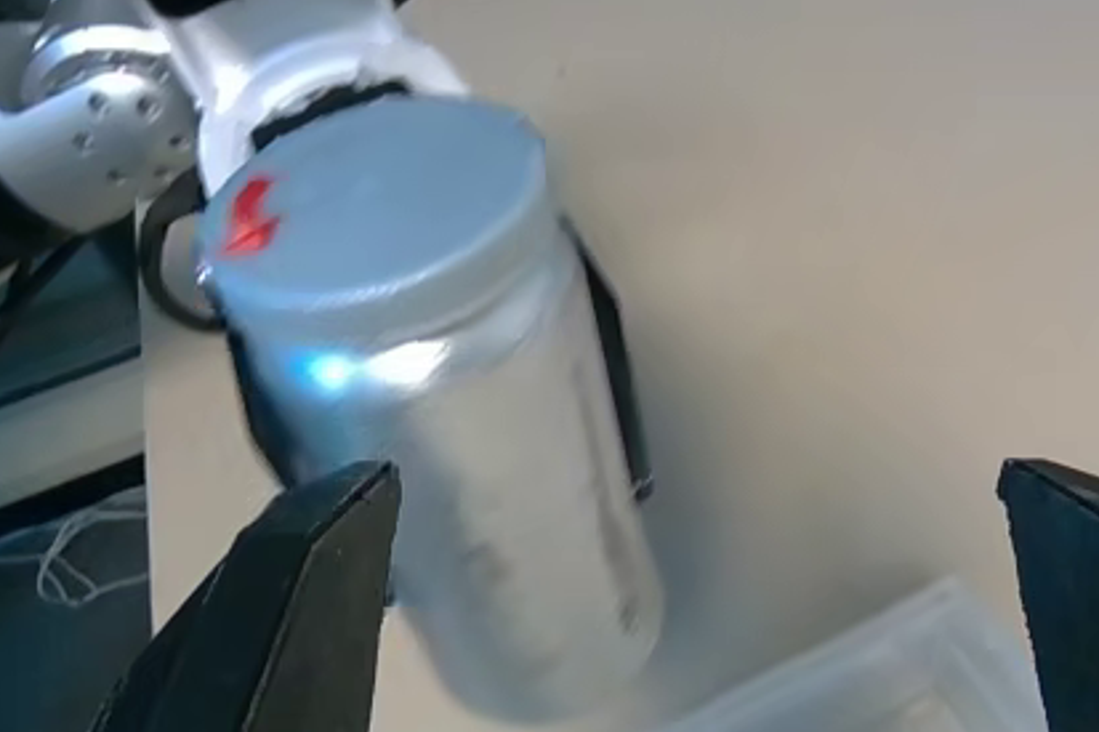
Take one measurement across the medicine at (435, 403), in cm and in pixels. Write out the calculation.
Actual size ≈ 11.9 cm
Edge pixels: (342, 114), (537, 719)
Size in the image = √((537 − 342)² + (719 − 114)²) = 636 px
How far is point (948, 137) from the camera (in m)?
0.46
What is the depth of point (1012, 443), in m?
0.34
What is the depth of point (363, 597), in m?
0.11
